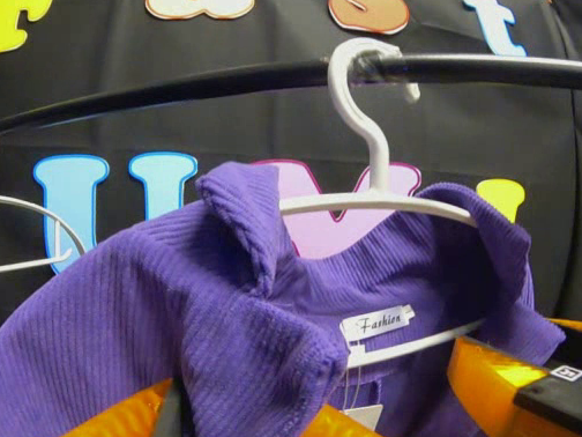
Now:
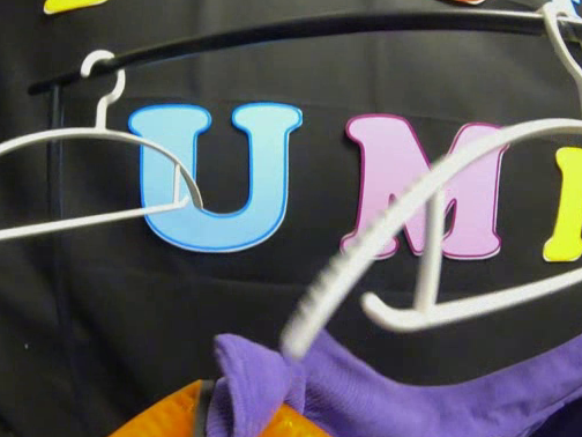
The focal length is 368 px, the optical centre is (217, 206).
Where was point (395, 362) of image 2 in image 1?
hidden
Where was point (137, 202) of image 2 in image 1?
[38, 248]
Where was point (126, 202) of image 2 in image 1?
[29, 248]
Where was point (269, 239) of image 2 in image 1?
hidden
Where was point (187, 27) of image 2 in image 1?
[90, 74]
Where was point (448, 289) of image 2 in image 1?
hidden
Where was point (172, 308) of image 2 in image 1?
hidden
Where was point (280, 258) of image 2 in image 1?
hidden
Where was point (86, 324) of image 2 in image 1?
hidden
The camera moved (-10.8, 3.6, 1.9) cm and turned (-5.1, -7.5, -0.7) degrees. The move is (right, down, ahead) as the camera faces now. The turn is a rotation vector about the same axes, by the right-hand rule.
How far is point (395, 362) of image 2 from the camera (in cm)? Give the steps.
Match in image 1: hidden, so can't triangulate
Depth by eye ≈ 65.7 cm
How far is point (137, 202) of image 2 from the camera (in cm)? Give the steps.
Match in image 1: (38, 248)
Lens distortion: too large to triangulate
Depth by eye ≈ 73.8 cm
